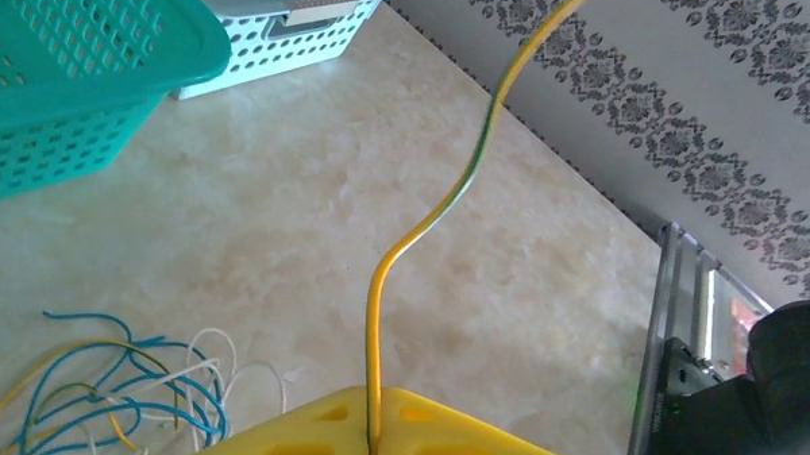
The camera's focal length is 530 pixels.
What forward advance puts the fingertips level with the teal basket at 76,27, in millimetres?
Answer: 248mm
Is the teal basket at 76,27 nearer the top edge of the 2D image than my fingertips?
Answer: yes
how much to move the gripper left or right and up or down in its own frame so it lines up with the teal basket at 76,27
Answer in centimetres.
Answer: 17.0cm left; 4.0cm up
